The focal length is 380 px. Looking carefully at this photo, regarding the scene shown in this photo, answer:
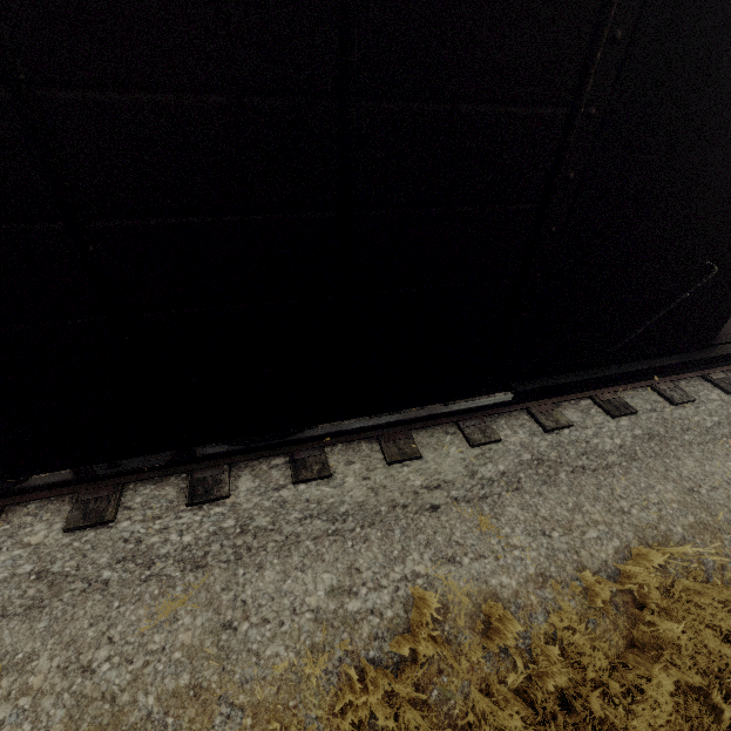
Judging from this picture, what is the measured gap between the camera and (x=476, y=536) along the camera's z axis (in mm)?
3696

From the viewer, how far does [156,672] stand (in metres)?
2.77

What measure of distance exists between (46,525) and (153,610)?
1.38 metres

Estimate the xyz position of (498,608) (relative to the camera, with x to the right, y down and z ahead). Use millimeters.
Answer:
(1093, 1999, 3063)

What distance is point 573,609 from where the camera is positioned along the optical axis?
3265mm

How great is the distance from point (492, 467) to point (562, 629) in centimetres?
154

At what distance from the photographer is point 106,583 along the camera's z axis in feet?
10.5

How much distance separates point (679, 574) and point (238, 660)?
163 inches

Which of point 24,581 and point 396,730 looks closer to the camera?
point 396,730

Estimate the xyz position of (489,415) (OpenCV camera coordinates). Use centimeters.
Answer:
(162, 67, 487)

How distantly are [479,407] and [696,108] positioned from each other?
324cm

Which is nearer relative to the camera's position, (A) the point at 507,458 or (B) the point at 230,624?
(B) the point at 230,624

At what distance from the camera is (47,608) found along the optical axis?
307cm

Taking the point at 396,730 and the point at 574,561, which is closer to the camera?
the point at 396,730

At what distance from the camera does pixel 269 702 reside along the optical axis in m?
2.76

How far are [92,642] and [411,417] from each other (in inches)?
136

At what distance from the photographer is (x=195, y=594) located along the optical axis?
320 centimetres

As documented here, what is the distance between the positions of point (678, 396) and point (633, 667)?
12.0ft

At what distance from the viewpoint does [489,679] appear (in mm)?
2993

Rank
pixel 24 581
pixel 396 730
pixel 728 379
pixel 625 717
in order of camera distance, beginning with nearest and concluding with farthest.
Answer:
1. pixel 396 730
2. pixel 625 717
3. pixel 24 581
4. pixel 728 379

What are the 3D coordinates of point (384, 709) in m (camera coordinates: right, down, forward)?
(0.14, 2.46, 2.66)

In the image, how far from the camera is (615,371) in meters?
3.60

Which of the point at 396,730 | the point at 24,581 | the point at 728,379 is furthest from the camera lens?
the point at 728,379
